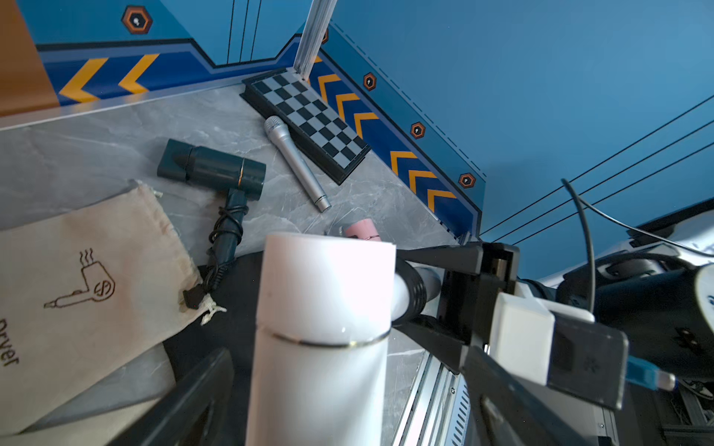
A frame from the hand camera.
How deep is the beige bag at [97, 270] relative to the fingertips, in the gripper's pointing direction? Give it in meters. Roughly 0.196 m ahead of the tips.
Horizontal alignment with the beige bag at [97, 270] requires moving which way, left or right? Going by the photo, left.
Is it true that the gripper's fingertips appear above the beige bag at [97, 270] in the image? No.
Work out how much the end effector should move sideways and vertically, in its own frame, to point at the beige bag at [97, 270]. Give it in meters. Shift 0.322 m left and 0.112 m down.
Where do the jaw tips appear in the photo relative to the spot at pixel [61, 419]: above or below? In the photo, the jaw tips are above the spot at pixel [61, 419].
